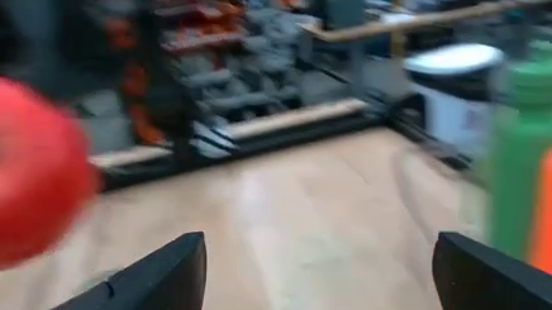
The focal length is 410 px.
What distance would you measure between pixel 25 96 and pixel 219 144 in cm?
56.1

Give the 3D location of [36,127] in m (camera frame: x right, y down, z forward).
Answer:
(-0.079, -0.009, 0.136)

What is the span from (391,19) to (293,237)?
201.4 cm

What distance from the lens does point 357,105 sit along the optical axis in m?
0.797

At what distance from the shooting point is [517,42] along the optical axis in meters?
2.618

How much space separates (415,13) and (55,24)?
7.831 ft

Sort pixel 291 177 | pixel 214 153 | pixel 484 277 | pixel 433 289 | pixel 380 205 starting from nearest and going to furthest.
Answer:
pixel 484 277, pixel 433 289, pixel 380 205, pixel 291 177, pixel 214 153

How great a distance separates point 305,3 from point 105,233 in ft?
6.613

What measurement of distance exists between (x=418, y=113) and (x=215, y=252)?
448mm

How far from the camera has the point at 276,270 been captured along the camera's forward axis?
43.1cm

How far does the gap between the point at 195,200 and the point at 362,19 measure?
1884 mm

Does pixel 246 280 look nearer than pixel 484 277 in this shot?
No

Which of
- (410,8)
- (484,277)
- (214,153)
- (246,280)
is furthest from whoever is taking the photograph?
(410,8)

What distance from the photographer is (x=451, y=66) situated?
6.080 feet

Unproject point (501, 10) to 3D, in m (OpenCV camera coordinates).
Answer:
(1.244, -0.792, 2.272)

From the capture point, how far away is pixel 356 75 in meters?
2.590

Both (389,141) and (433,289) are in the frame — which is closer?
(433,289)

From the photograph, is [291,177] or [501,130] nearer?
[501,130]

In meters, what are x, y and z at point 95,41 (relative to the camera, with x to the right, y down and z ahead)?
(-0.096, -0.061, 0.222)

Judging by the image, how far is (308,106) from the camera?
2.378 meters

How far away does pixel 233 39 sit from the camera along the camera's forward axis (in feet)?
7.154

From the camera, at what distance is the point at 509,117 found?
34.1 cm

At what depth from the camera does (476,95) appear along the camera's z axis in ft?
6.146
